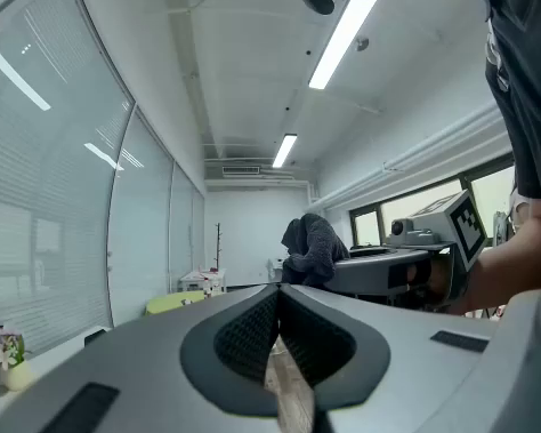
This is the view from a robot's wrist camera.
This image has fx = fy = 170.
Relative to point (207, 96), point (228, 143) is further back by 1.3m.
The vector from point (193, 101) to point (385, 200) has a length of 3.7m.
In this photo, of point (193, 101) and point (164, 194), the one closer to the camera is point (164, 194).
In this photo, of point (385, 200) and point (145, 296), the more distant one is point (385, 200).
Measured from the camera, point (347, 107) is 2.4m away.
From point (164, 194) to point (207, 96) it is 1.5m.
